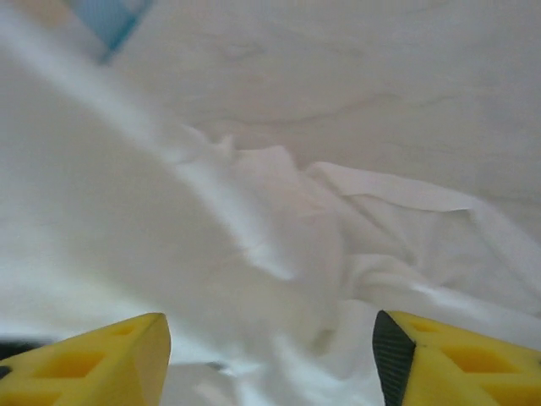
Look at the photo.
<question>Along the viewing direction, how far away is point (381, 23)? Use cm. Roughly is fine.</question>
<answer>40 centimetres</answer>
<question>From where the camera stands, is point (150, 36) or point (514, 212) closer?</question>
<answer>point (514, 212)</answer>
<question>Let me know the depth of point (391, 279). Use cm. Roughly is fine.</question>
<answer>28 centimetres</answer>
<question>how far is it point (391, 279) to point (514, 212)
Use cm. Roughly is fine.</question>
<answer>11 centimetres</answer>
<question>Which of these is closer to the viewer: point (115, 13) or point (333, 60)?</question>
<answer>point (333, 60)</answer>
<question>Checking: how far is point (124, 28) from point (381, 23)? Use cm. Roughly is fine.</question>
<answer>53 centimetres</answer>
